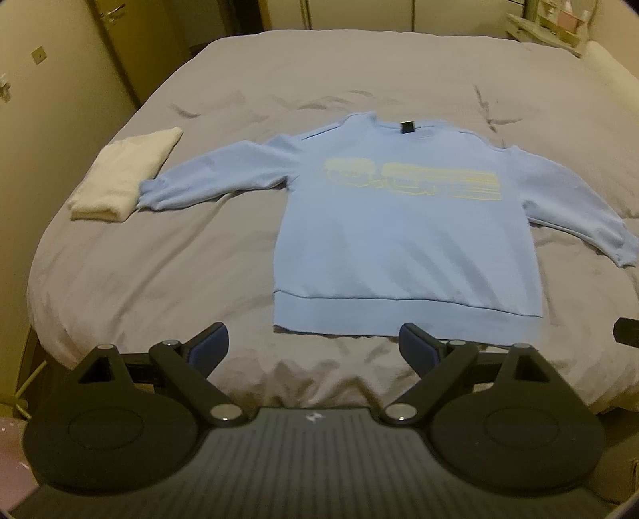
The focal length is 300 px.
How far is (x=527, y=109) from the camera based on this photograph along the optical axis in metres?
0.587

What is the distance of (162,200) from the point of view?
0.562 meters

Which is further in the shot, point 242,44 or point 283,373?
point 242,44

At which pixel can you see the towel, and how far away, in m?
[124, 180], 0.564 m

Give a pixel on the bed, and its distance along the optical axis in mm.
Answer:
[200, 280], 461 mm

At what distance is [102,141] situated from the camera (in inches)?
52.56

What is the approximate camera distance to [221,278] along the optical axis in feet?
1.509

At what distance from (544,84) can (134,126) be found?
4.239 ft

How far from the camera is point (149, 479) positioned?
0.039 m

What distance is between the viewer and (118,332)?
1.393ft

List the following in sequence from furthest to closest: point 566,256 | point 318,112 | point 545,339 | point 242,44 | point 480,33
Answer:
point 480,33, point 242,44, point 318,112, point 566,256, point 545,339

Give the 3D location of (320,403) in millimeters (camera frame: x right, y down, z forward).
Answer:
(2, 182, 359)

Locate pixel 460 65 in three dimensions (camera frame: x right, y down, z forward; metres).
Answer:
(0.480, -0.669, 0.779)

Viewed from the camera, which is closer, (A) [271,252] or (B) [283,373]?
(B) [283,373]

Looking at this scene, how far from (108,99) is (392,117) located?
1.679 m

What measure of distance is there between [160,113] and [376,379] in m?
0.924

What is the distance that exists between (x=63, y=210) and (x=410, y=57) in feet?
3.853

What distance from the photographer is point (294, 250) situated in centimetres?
45.2

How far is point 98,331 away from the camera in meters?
0.422
